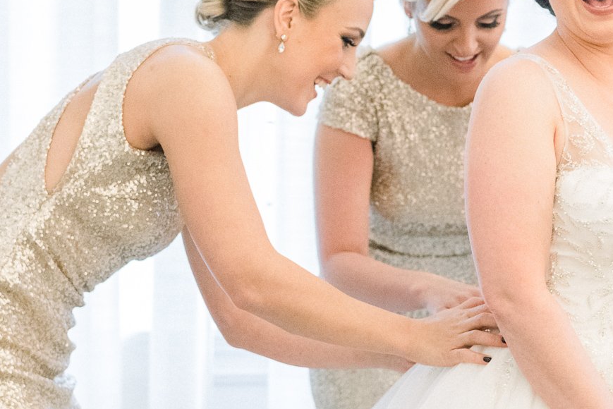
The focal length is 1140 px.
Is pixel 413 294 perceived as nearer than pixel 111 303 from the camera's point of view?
Yes

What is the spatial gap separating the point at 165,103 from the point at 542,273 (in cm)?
56

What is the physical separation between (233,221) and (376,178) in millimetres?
738

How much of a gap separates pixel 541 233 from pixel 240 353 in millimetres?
1640

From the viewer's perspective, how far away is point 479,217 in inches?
58.9

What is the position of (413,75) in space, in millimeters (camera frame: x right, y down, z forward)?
(208, -251, 2197)

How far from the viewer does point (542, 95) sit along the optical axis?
1530mm

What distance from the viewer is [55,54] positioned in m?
2.86

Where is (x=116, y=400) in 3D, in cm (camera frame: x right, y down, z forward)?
(-48, 49, 291)

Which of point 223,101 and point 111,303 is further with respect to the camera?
point 111,303

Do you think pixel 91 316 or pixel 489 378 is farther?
pixel 91 316

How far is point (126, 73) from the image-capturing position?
1.64m

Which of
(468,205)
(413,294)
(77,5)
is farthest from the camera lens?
(77,5)

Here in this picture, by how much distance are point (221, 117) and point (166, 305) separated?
138cm

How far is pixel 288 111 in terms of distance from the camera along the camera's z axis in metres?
1.74

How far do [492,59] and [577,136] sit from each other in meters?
0.63

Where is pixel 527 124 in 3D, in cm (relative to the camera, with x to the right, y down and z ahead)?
(29, -11, 150)

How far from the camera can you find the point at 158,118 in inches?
62.1

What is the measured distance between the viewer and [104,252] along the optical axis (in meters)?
1.69

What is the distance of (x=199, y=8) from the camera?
5.78ft

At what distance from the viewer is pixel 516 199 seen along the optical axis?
57.9 inches

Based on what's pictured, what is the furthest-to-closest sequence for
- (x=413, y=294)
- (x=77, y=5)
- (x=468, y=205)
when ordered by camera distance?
1. (x=77, y=5)
2. (x=413, y=294)
3. (x=468, y=205)

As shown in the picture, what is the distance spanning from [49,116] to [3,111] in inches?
46.9
